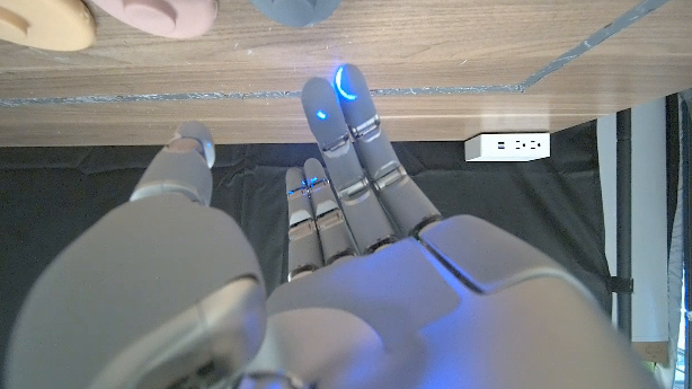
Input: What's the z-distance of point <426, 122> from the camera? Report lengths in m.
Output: 0.452 m
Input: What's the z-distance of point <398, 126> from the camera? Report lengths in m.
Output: 0.476 m
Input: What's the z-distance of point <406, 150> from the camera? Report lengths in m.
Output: 0.592 m
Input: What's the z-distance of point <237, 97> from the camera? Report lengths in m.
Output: 0.332 m
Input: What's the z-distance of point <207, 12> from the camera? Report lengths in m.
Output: 0.162 m
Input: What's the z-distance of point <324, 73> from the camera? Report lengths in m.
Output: 0.279 m
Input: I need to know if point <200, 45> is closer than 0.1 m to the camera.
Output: no
